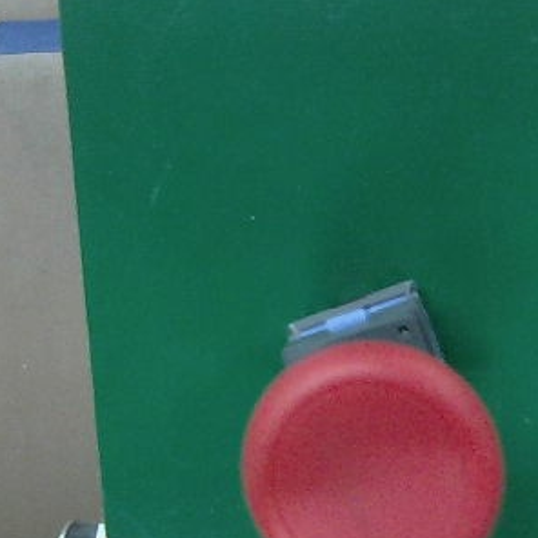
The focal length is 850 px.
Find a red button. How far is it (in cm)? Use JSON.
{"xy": [371, 468], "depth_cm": 15.1}
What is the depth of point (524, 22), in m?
0.183
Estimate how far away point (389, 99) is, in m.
0.188
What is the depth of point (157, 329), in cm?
19.8
